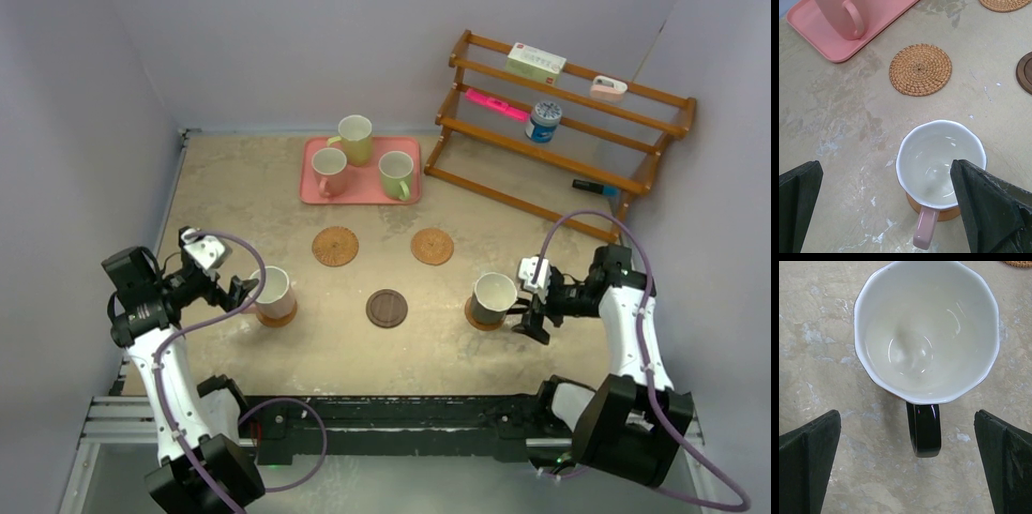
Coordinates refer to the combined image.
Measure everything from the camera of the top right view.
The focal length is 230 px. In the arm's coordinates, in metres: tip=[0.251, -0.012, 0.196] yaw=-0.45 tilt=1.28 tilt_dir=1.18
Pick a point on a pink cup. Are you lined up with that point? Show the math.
Pink cup: at (936, 158)
Where the gripper would land, going straight down: (905, 186)
Offset right in the picture ≈ 0.028 m
Offset up in the picture ≈ 0.036 m
Picture right, in the arm's axes = (cos(yaw), sin(yaw)) = (cos(-0.45), sin(-0.45)) = (0.900, -0.435)
Picture up, in the arm's axes = (-sin(yaw), cos(yaw)) = (0.435, 0.900)
Move = offset right × picture right + offset up × picture up = 0.028 × (0.900, -0.435) + 0.036 × (0.435, 0.900) = (0.041, 0.020) m
New position = tip + move = (0.251, -0.012) + (0.041, 0.020) = (0.292, 0.008) m
Length of the move = √(0.041² + 0.020²) = 0.046 m
Lined up (within 0.02 m)? 0.046 ≥ 0.02, so no
